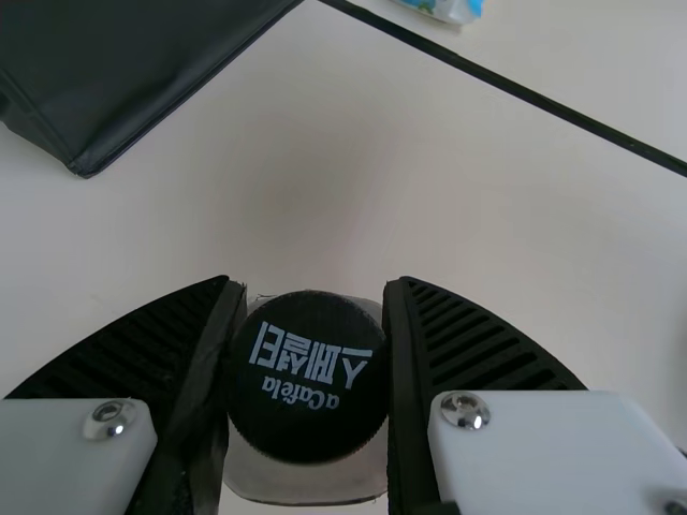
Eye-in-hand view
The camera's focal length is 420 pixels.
1. Given the surface at column 221, row 347 and the surface at column 307, row 37, return the one closer to the camera.
(A) the surface at column 221, row 347
(B) the surface at column 307, row 37
A
2. Tell me how far it is between the surface at column 221, row 347 and the surface at column 456, row 177.
(A) 44.8 cm
(B) 28.4 cm
B
3. Is the separation between the surface at column 645, row 270 and the camera under 25 cm?
(A) No
(B) Yes
A
4. how far away is the surface at column 661, row 332 from the camera in this shot
(A) 29.7 cm
(B) 64.8 cm
(C) 43.9 cm
(D) 95.7 cm
A
